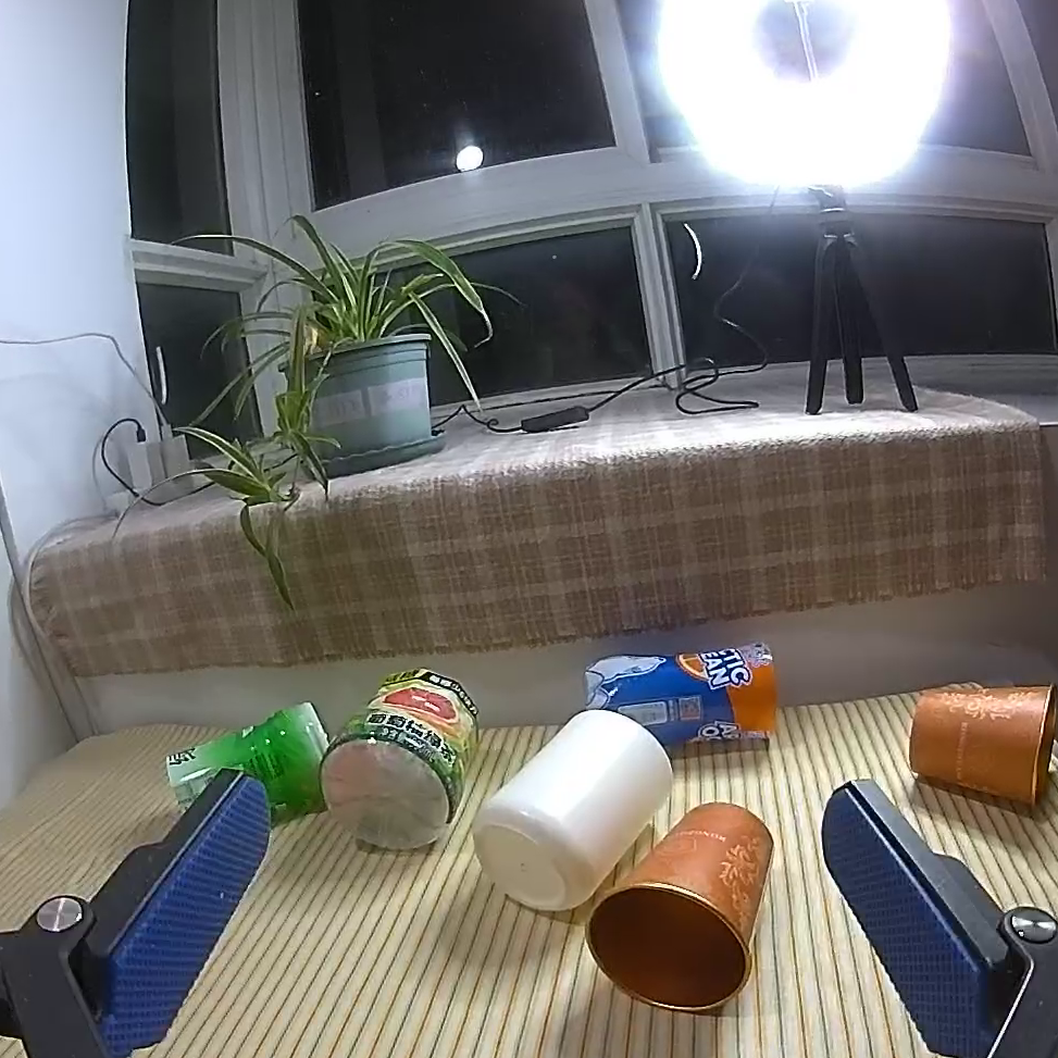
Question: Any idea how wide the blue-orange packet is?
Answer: approx. 5.8 cm

